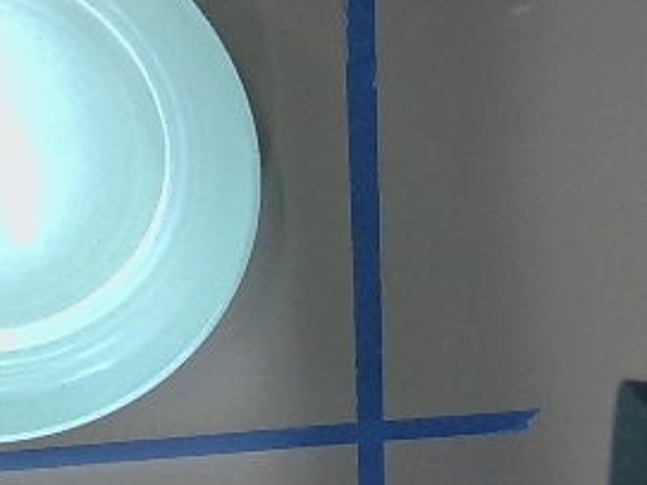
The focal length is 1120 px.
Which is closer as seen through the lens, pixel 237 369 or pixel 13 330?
pixel 13 330

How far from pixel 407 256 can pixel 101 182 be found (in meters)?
0.11

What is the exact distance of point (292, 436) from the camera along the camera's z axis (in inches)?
17.02

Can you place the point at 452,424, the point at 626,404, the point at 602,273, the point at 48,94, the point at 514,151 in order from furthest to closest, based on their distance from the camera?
the point at 452,424
the point at 602,273
the point at 514,151
the point at 48,94
the point at 626,404

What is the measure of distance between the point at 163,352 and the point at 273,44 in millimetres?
111

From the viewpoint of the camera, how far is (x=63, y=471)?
430mm

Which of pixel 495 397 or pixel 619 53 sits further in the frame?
pixel 495 397

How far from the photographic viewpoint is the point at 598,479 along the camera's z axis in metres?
0.46

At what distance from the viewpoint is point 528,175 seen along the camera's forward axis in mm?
387

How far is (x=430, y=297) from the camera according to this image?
40.7 cm

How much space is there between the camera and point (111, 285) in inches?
14.97

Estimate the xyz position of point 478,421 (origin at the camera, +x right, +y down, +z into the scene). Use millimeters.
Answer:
(57, 67, 438)

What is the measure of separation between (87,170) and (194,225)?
0.04m

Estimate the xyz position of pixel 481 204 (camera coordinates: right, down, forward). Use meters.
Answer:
(0.053, -0.013, 0.390)

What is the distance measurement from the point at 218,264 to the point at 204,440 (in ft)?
0.30

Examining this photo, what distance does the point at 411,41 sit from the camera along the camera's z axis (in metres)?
0.36

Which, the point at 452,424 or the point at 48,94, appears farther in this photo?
the point at 452,424

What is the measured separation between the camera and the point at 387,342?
16.36 inches

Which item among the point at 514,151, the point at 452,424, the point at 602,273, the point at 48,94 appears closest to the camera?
the point at 48,94

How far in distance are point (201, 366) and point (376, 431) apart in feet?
0.24

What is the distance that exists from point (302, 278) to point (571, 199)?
9.6 centimetres

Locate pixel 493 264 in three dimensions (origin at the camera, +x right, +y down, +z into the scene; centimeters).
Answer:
(5.9, 0.7, 40.3)

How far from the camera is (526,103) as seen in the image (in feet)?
1.22
